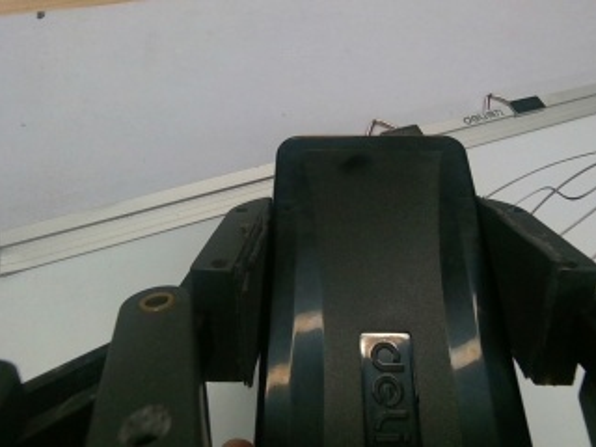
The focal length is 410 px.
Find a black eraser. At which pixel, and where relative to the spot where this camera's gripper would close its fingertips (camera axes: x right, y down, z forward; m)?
[365, 280], offset (-0.005, 0.004, -0.031)

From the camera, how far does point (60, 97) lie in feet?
0.653

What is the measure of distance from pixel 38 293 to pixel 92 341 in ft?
0.085

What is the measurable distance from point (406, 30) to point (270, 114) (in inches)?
4.17

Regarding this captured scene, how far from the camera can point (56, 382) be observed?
65mm

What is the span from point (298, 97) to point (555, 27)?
0.180 meters

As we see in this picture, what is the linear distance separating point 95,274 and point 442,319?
0.391 feet

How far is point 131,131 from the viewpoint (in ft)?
0.623

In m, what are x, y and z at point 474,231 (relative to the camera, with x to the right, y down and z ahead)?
(0.039, 0.002, 0.086)

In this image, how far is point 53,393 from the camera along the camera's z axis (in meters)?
0.064

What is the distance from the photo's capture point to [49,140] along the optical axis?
0.186 metres

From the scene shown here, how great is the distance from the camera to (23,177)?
176 millimetres

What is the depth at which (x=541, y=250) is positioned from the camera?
68mm

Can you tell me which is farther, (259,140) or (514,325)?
(259,140)

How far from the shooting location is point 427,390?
0.229 ft

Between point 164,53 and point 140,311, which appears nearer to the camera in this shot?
point 140,311

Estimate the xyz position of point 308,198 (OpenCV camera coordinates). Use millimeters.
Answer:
(3, -6, 92)

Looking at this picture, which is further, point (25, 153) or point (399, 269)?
point (25, 153)
